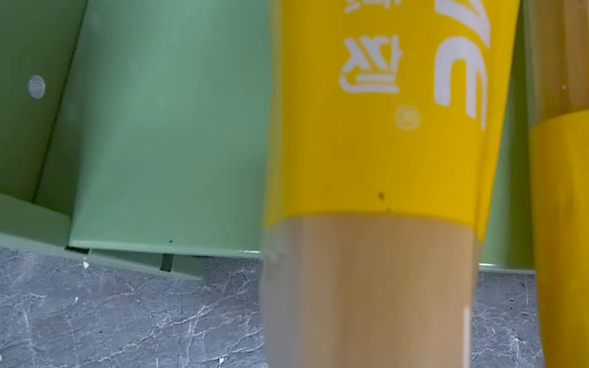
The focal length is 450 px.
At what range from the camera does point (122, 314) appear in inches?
10.02

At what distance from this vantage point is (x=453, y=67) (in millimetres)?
65

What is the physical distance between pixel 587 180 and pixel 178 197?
103mm

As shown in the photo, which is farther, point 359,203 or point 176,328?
point 176,328

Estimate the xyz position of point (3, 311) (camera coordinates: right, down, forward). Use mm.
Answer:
(-140, 59, 264)

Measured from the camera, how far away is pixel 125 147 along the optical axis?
13.4 cm

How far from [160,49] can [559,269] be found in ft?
0.401

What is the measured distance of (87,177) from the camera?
13.3 cm

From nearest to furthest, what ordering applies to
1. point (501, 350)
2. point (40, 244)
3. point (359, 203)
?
point (359, 203) < point (40, 244) < point (501, 350)

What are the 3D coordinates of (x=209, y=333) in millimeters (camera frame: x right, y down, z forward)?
(-39, 70, 245)

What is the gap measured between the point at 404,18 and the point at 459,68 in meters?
0.011

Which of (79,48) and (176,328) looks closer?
(79,48)

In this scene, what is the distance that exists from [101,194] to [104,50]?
0.040 metres

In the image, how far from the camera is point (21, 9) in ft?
0.411

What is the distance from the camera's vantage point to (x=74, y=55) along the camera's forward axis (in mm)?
142

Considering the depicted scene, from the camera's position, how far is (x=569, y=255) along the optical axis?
0.093 metres

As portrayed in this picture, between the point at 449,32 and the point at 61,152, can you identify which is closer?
the point at 449,32

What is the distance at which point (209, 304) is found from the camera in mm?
249

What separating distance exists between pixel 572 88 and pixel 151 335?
223 mm

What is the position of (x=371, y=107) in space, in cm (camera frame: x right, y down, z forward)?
(1.1, -1.0, 6.2)

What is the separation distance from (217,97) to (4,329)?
0.195 metres

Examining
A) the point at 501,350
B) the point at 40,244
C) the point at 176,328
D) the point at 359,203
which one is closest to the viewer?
the point at 359,203

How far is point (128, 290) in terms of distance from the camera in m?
0.257
